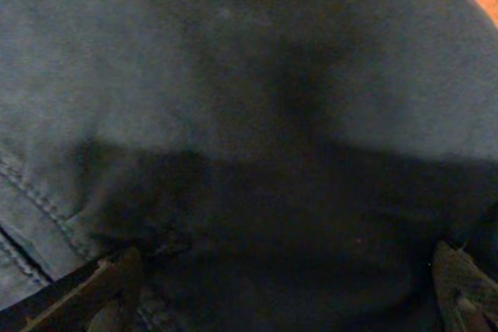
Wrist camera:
What's the forward offset of the navy garment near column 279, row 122 from the fingertips along the tool axis? (Unit: inches)
1 inch.
